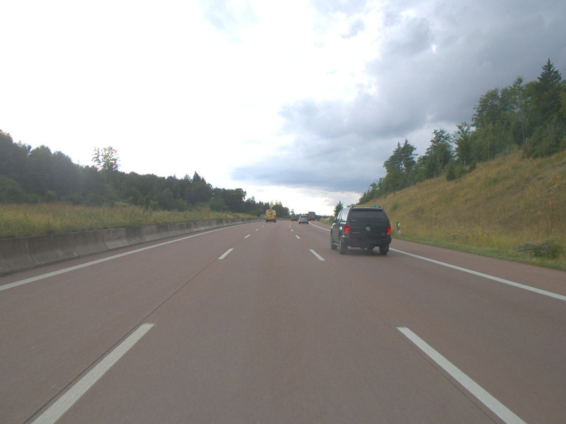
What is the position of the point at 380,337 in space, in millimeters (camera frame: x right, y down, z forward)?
(1213, 1491, 7254)

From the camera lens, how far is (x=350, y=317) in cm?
865

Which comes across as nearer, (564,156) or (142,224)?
(142,224)

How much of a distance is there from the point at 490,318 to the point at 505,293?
3.22 m

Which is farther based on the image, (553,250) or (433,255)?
(553,250)

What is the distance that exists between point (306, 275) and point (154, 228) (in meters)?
19.6

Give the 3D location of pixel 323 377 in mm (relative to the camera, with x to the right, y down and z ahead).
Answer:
(376, 1473, 5433)

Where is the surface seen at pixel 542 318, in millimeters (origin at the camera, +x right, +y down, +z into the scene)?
(3887, 1527, 8789)

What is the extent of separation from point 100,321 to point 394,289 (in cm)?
634

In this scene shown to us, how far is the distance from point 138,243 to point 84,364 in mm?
22242

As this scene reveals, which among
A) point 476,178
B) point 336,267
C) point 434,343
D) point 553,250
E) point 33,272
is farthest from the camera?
point 476,178

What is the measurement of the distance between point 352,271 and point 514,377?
33.2 feet

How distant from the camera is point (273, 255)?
21247 mm

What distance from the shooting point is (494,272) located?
1599cm

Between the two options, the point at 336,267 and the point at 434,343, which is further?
the point at 336,267

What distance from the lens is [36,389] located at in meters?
4.98

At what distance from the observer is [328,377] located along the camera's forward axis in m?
5.47

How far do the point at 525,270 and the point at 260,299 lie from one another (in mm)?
9658

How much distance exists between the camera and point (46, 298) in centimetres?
1018

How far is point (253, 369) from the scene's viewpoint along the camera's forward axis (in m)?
5.79

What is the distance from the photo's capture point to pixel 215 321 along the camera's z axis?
8.27m

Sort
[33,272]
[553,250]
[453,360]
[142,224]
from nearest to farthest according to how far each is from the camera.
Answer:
[453,360] → [33,272] → [553,250] → [142,224]

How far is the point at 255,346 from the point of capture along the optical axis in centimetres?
668
